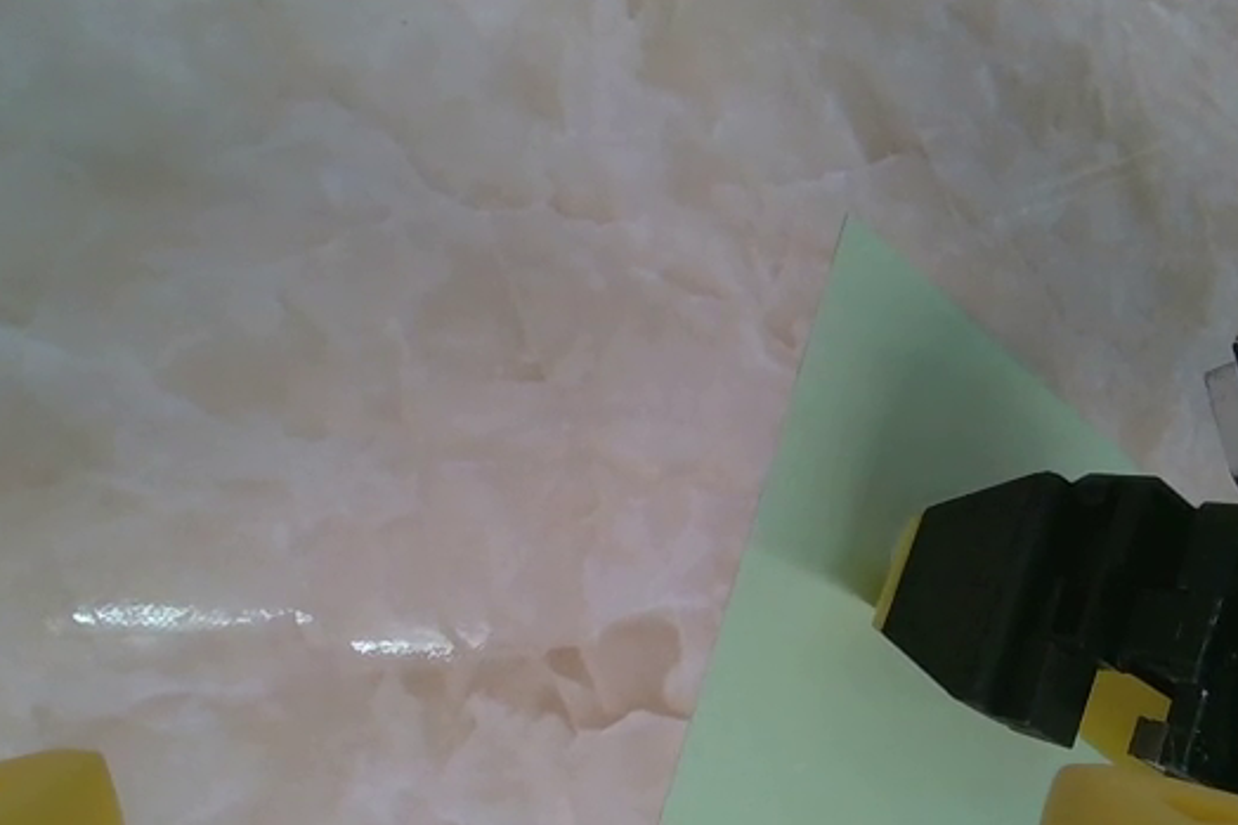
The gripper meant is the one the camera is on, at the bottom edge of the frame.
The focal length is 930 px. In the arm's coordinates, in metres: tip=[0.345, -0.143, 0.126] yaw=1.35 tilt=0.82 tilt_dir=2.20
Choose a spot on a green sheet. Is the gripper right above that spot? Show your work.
Green sheet: pixel (832, 769)
Spot straight below the gripper: (257, 691)
Offset right in the image ≈ 0.162 m
Offset up in the image ≈ -0.030 m
Image right, in the arm's axes = (cos(yaw), sin(yaw)) = (cos(1.35), sin(1.35)) = (0.219, 0.976)
Image up, in the arm's axes = (-sin(yaw), cos(yaw)) = (-0.976, 0.219)
Move = offset right * image right + offset up * image up = 0.162 * (0.219, 0.976) + (-0.030) * (-0.976, 0.219) = (0.065, 0.152) m
New position = tip + move = (0.345, -0.143) + (0.065, 0.152) = (0.410, 0.009) m
Distance to move = sqrt(0.065^2 + 0.152^2) = 0.165 m
Lined up (within 0.02 m)? 0.165 >= 0.02, so no
